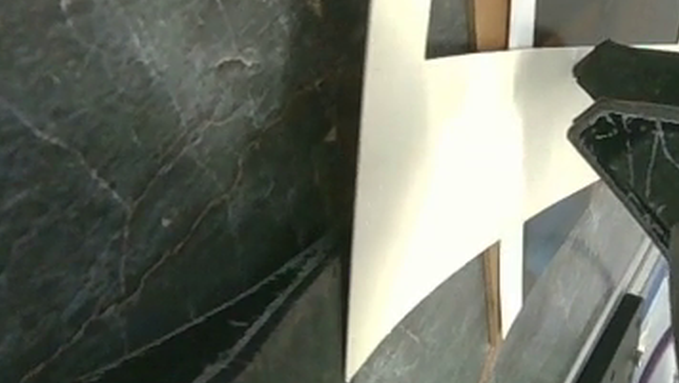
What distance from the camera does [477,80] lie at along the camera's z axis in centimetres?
18.2

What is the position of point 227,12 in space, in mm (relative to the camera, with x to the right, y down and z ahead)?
(-14, -24, 114)

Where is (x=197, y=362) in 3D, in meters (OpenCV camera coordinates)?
(-0.014, 0.018, 0.093)

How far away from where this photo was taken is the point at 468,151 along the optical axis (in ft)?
0.62

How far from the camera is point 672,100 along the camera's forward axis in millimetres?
227

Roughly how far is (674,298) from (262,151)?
7.1cm

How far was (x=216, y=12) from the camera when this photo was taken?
0.11 metres

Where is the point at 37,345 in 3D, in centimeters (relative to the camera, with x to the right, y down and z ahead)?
(-3.4, 1.8, 10.6)

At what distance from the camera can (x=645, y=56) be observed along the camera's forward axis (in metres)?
0.23

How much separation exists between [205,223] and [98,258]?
0.02 meters

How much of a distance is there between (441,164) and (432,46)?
0.097 feet

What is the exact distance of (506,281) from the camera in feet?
0.77

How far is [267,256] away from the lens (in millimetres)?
138

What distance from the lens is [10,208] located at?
0.10 m

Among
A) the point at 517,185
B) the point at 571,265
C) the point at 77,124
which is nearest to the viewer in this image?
the point at 77,124

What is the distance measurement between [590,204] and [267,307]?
0.717 ft

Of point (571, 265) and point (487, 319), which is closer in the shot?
point (487, 319)

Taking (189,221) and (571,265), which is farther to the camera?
(571,265)

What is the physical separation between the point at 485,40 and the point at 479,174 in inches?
1.36

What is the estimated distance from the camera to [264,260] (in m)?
0.14

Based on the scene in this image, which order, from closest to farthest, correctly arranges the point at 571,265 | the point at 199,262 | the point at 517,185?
the point at 199,262 → the point at 517,185 → the point at 571,265

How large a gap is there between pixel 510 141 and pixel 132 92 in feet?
0.41

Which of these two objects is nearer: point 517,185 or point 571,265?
point 517,185
